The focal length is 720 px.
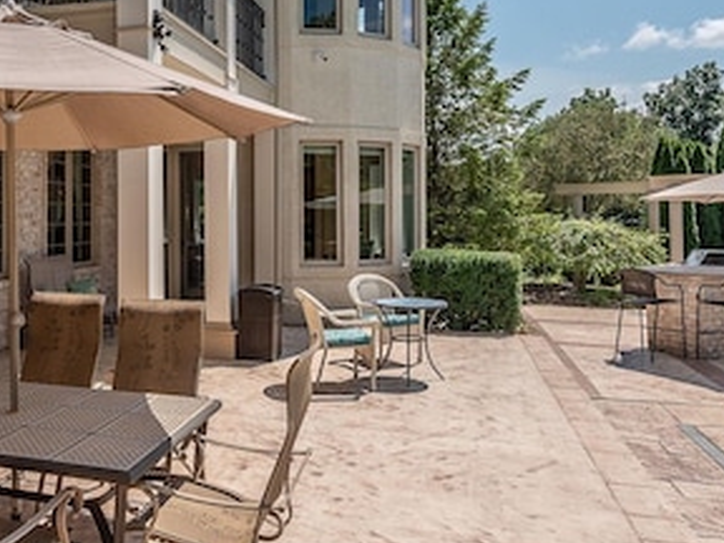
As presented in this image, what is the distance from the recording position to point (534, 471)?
5277 mm

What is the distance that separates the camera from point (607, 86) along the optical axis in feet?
130

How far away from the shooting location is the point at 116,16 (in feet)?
19.8

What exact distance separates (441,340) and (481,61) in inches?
299

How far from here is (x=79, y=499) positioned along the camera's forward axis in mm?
2732

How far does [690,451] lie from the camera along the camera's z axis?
5962 mm

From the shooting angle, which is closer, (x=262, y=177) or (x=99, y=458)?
(x=99, y=458)

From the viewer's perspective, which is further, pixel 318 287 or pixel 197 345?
pixel 318 287

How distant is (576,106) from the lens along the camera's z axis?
32450 mm

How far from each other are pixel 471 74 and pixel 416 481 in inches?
470

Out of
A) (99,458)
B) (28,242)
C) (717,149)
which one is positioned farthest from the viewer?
(717,149)

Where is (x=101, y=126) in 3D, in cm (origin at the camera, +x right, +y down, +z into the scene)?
(-153, -85, 397)

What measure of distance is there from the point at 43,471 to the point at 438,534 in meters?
2.30

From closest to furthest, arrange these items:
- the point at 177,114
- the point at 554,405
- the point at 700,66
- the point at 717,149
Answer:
the point at 177,114, the point at 554,405, the point at 717,149, the point at 700,66

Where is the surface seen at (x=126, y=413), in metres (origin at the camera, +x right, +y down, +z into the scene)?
(-1.09, 0.65, 3.23)

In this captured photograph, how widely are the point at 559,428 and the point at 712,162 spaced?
16551 millimetres

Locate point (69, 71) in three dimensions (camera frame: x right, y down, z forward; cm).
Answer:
(-108, -74, 246)

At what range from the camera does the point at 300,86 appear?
37.4ft

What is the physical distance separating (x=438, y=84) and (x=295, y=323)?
6.60m

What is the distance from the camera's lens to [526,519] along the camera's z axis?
14.6 feet

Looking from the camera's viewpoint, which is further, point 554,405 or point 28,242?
point 28,242

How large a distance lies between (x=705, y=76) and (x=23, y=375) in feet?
203

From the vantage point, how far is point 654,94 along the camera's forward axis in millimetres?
61156
